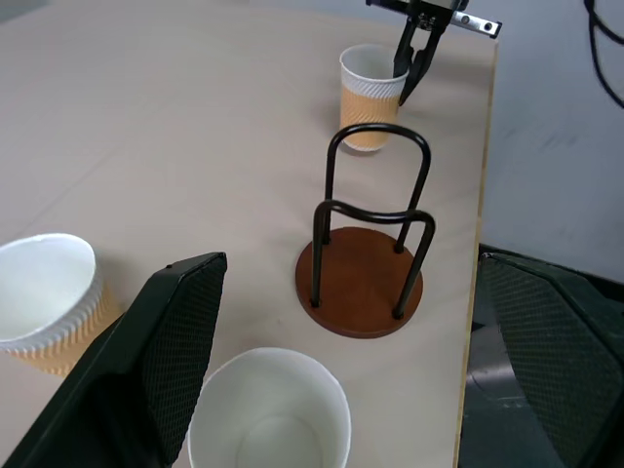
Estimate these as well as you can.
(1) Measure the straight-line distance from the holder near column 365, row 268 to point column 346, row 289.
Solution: 0.026 metres
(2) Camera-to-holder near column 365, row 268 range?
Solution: 0.322 metres
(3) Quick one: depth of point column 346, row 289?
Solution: 0.310 metres
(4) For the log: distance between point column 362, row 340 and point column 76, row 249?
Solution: 0.204 metres
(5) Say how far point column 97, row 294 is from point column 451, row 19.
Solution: 0.373 metres
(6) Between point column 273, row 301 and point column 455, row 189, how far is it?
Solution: 0.221 metres
